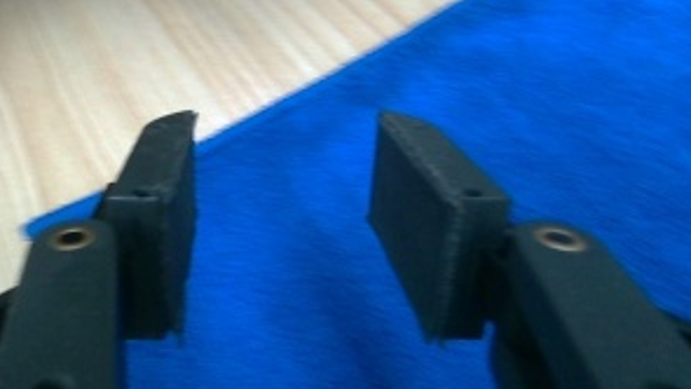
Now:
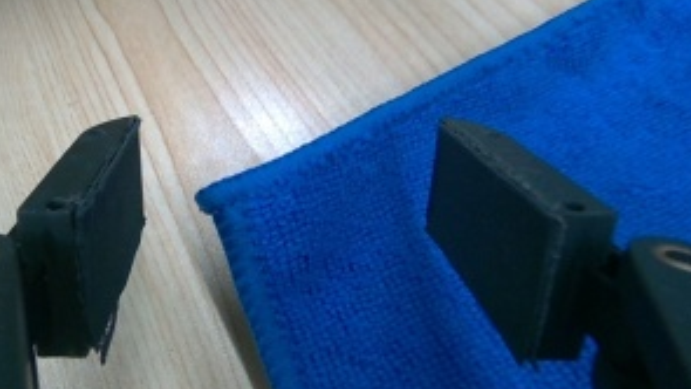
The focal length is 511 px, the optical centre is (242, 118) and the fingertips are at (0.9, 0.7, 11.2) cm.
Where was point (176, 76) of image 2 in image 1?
[54, 129]
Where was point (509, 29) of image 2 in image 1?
[327, 70]
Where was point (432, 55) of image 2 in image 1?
[262, 96]
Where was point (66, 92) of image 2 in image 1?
out of view
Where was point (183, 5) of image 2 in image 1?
[66, 67]
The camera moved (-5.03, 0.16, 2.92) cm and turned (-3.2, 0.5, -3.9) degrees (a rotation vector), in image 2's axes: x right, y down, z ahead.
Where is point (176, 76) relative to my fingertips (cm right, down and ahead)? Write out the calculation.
Match in image 1: (54, 129)
Lens distortion: small
Without the rotation = (54, 129) rotated by (3.2, -0.5, 3.9) degrees = (49, 87)
Disparity in x = 49 - 176 = -127 px
Pixels from centre = 49 - 242 = -193 px
Depth = (focal length * move right - pixels from centre * move ahead) / disparity = (511 * (-5.03) - (-193) * 2.92) / (-127) = (-2570.33 - (-563.56)) / (-127) = -2006.77 / (-127) = 15.8 cm
Right of the camera = (x - centre x) * depth / focal length = (176 - 242) * 15.8 / 511 = -2.0 cm
Down from the camera = (y - centre y) * depth / focal length = (76 - 118) * 15.8 / 511 = -1.3 cm
Offset = (right, down, depth) - fingertips = (-2.0, -1.3, 15.8) - (0.9, 0.7, 11.2) = (-2.9, -2.0, 4.6) cm
Between the fingers? no
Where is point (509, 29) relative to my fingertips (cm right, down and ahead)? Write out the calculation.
Match in image 1: (327, 70)
Lens distortion: small
Without the rotation = (327, 70) rotated by (3.2, -0.5, 3.9) degrees = (327, 47)
Disparity in x = 327 - 509 = -182 px
Pixels from centre = 327 - 242 = 85 px
Depth = (focal length * move right - pixels from centre * move ahead) / disparity = (511 * (-5.03) - 85 * 2.92) / (-182) = (-2570.33 - 248.2) / (-182) = -2818.53 / (-182) = 15.5 cm
Right of the camera = (x - centre x) * depth / focal length = (509 - 242) * 15.5 / 511 = 8.1 cm
Down from the camera = (y - centre y) * depth / focal length = (29 - 118) * 15.5 / 511 = -2.7 cm
Offset = (right, down, depth) - fingertips = (8.1, -2.7, 15.5) - (0.9, 0.7, 11.2) = (7.2, -3.4, 4.3) cm
Between the fingers? no
